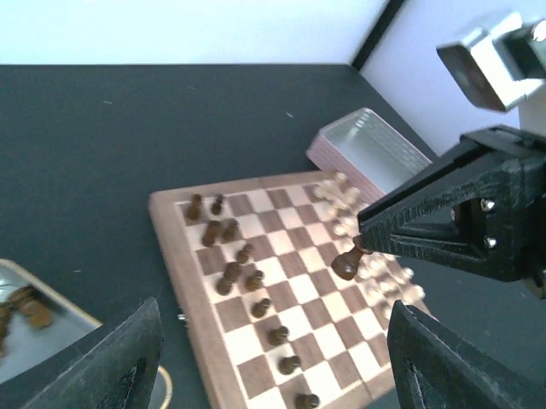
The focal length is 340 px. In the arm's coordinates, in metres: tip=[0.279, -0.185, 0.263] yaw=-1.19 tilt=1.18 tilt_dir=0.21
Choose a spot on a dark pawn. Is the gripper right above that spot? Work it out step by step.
Dark pawn: pixel (217, 206)
Spot straight below the gripper: below the image
Error right in the image ≈ 0.009 m
Error up in the image ≈ 0.211 m
Image right, in the arm's axes = (cos(yaw), sin(yaw)) = (cos(-1.19), sin(-1.19)) = (0.372, -0.928)
Image up, in the arm's axes = (-sin(yaw), cos(yaw)) = (0.928, 0.372)
Move = error right · image right + error up · image up = 0.009 · (0.372, -0.928) + 0.211 · (0.928, 0.372) = (0.199, 0.070) m
New position = tip + move = (0.279, -0.185) + (0.199, 0.070) = (0.478, -0.115) m
Distance to move = √(0.199² + 0.070²) = 0.211 m
Lined up (within 0.02 m)? 0.211 ≥ 0.02, so no
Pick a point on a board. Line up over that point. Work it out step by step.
Board: pixel (338, 327)
Spot straight below the gripper: below the image
Error right in the image ≈ 0.161 m
Error up in the image ≈ 0.098 m
Image right, in the arm's axes = (cos(yaw), sin(yaw)) = (cos(-1.19), sin(-1.19)) = (0.372, -0.928)
Image up, in the arm's axes = (-sin(yaw), cos(yaw)) = (0.928, 0.372)
Move = error right · image right + error up · image up = 0.161 · (0.372, -0.928) + 0.098 · (0.928, 0.372) = (0.151, -0.113) m
New position = tip + move = (0.279, -0.185) + (0.151, -0.113) = (0.430, -0.298) m
Distance to move = √(0.151² + (-0.113)²) = 0.189 m
Lined up to begin with (within 0.02 m)? 0.189 ≥ 0.02, so no
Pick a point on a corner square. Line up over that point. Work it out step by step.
Corner square: pixel (257, 377)
Spot straight below the gripper: below the image
Error right in the image ≈ 0.071 m
Error up in the image ≈ 0.040 m
Image right, in the arm's axes = (cos(yaw), sin(yaw)) = (cos(-1.19), sin(-1.19)) = (0.372, -0.928)
Image up, in the arm's axes = (-sin(yaw), cos(yaw)) = (0.928, 0.372)
Move = error right · image right + error up · image up = 0.071 · (0.372, -0.928) + 0.040 · (0.928, 0.372) = (0.064, -0.051) m
New position = tip + move = (0.279, -0.185) + (0.064, -0.051) = (0.343, -0.236) m
Distance to move = √(0.064² + (-0.051)²) = 0.082 m
Lined up to begin with (within 0.02 m)? 0.082 ≥ 0.02, so no
